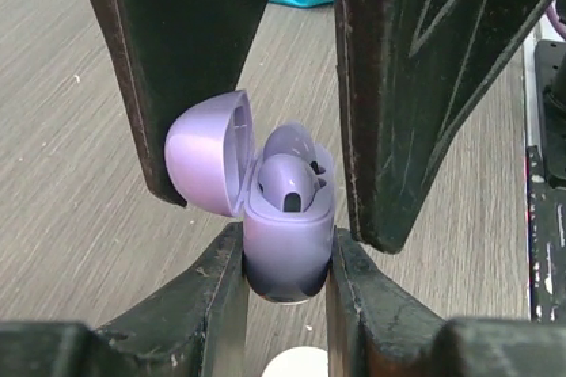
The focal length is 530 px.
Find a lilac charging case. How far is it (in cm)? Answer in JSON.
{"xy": [213, 159], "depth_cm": 10.8}
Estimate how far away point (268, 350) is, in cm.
30.4
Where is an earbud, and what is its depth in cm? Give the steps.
Pixel: (285, 176)
Opposite edges: (259, 170), (314, 194)
Apparent span = sqrt((314 - 259)^2 + (194 - 170)^2) = 60 px
Actual span: about 1.3 cm
Distance = focal length * actual span / apparent span = 530 * 1.3 / 60 = 11.5 cm
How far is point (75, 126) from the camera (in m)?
0.44
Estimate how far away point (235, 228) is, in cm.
14.0
